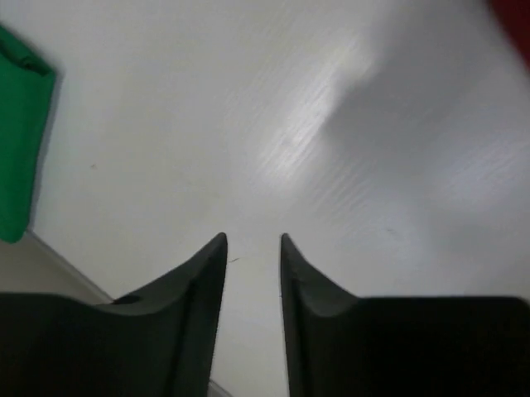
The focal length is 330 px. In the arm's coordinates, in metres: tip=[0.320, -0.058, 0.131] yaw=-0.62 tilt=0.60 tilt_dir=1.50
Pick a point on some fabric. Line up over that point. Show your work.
Fabric: at (26, 78)
Spot straight below the gripper: (309, 169)
Offset right in the picture ≈ -0.240 m
Offset up in the picture ≈ 0.066 m
Picture right, in the arm's axes = (cos(yaw), sin(yaw)) = (cos(-0.62), sin(-0.62)) = (0.814, -0.581)
Picture up, in the arm's axes = (-sin(yaw), cos(yaw)) = (0.581, 0.814)
Move = offset right · picture right + offset up · picture up = -0.240 · (0.814, -0.581) + 0.066 · (0.581, 0.814) = (-0.157, 0.193) m
New position = tip + move = (0.320, -0.058) + (-0.157, 0.193) = (0.163, 0.135) m
Distance to move = √((-0.157)² + 0.193²) = 0.249 m
Already lined up (within 0.02 m)? 0.249 ≥ 0.02, so no
